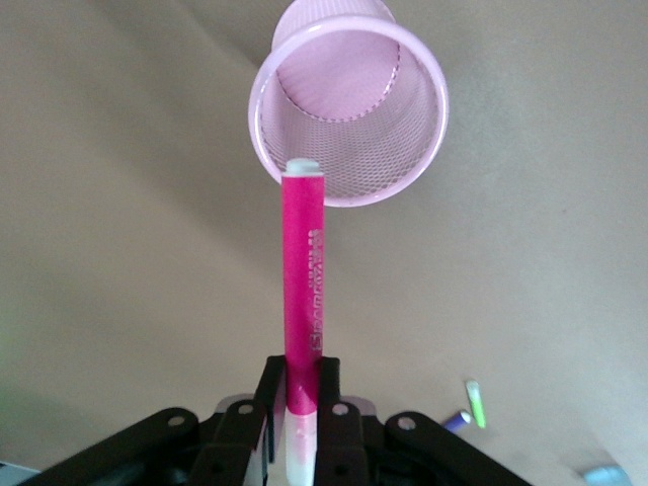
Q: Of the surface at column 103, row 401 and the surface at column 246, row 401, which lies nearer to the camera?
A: surface at column 246, row 401
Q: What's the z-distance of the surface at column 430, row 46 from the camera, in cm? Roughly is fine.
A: 24
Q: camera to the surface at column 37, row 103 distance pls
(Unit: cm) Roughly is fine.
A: 26
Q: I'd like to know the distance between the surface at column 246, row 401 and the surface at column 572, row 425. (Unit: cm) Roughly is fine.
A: 74
